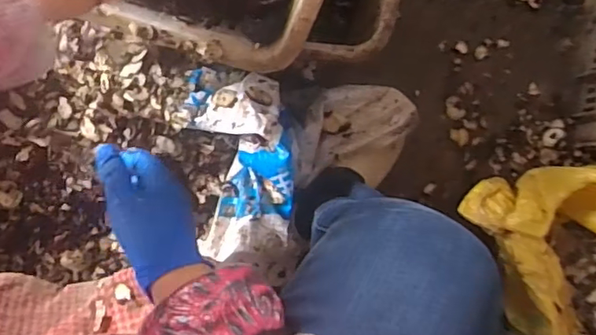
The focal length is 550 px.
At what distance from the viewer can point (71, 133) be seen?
0.68m

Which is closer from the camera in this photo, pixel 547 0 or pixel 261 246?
pixel 261 246

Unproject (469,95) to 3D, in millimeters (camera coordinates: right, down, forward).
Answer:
(267, -113, 853)

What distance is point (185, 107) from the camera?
62.2 cm

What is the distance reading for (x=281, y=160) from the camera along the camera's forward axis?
23.80 inches

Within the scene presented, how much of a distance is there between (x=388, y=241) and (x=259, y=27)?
0.22 metres

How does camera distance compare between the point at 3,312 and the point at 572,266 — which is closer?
the point at 3,312

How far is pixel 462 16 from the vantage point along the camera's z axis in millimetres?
850

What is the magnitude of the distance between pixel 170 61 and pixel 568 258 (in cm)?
59.3

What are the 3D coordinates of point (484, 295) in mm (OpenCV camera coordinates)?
(129, 88, 377)

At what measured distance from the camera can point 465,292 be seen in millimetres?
366

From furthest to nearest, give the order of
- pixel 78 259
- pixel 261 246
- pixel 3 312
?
1. pixel 78 259
2. pixel 261 246
3. pixel 3 312

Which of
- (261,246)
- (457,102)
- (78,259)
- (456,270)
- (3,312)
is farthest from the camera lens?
(457,102)

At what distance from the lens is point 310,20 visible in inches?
17.83

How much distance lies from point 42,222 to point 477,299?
0.55 metres

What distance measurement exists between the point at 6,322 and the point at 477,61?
2.367 feet

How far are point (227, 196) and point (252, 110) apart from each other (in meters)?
0.12

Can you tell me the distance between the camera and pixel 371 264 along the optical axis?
0.39 meters

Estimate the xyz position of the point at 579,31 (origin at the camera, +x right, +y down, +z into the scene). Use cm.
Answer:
(45.3, -21.8, 87.6)

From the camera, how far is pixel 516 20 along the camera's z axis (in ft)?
2.80

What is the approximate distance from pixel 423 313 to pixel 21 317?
425mm

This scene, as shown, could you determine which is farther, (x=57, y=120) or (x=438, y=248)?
(x=57, y=120)

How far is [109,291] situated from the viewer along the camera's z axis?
0.55m
